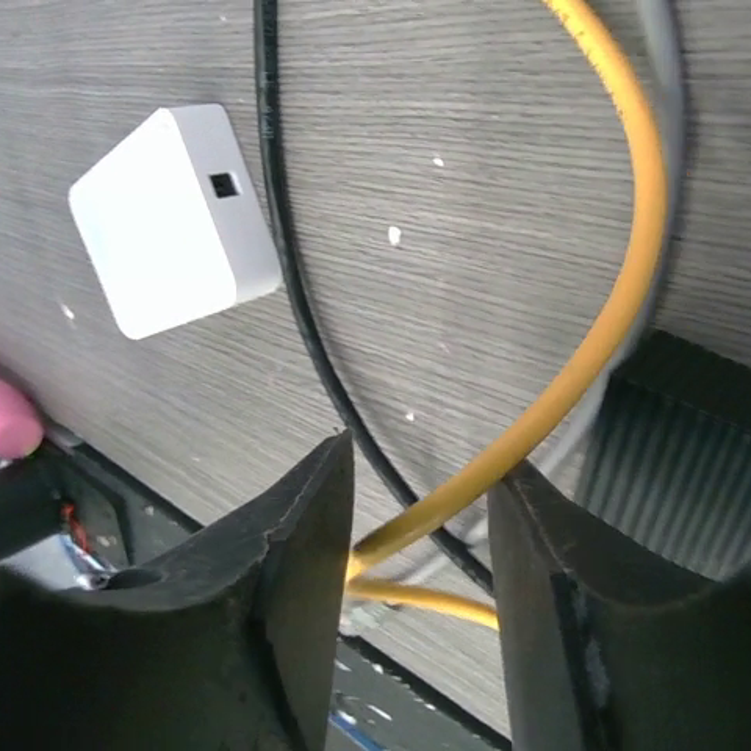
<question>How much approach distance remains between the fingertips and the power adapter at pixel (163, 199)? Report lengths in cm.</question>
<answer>The power adapter at pixel (163, 199) is 12.1 cm ahead.</answer>
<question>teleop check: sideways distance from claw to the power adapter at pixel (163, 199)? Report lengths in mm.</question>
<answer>92 mm to the left.</answer>
